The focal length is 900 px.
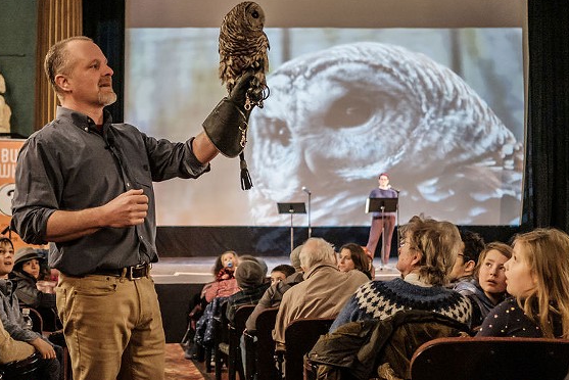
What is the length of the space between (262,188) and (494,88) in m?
3.71

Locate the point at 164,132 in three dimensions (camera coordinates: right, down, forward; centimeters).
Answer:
(-170, -82, 1278)

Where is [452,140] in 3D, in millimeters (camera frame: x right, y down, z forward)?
(2370, -702, 12912)

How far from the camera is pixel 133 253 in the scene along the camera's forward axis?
2275 mm

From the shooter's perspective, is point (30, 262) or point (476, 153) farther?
point (476, 153)

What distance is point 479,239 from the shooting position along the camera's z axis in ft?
16.8

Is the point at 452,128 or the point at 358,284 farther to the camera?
the point at 452,128

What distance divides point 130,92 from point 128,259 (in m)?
10.9

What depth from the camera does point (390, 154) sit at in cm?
1275

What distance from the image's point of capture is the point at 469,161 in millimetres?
12931

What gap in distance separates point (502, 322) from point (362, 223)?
408 inches

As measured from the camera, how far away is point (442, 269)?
323 cm

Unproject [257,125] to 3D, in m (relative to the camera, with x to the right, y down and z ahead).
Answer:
(-0.38, -0.92, 12.76)

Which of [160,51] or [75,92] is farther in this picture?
[160,51]

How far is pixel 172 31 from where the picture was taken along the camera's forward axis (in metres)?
13.0

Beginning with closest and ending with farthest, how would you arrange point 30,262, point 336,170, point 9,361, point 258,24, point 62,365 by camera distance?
point 258,24
point 9,361
point 62,365
point 30,262
point 336,170

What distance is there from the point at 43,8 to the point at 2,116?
150 centimetres

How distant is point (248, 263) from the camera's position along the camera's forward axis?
634cm

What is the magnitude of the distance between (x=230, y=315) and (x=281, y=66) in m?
7.30

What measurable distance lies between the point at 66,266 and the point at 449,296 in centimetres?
142

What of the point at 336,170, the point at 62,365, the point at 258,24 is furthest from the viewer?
the point at 336,170

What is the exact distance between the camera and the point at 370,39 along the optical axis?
13120 mm

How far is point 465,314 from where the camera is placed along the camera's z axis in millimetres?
3077
